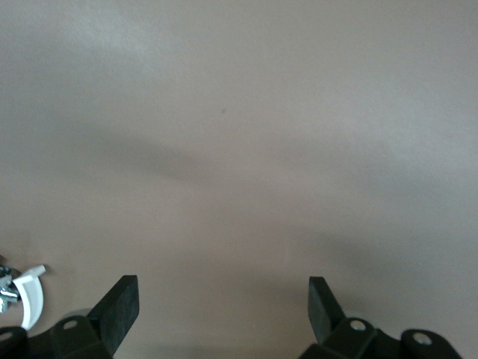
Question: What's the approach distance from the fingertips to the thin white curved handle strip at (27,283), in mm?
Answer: 190 mm

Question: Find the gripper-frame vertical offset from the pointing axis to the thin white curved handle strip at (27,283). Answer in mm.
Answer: 82 mm down

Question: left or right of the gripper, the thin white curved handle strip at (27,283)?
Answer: left

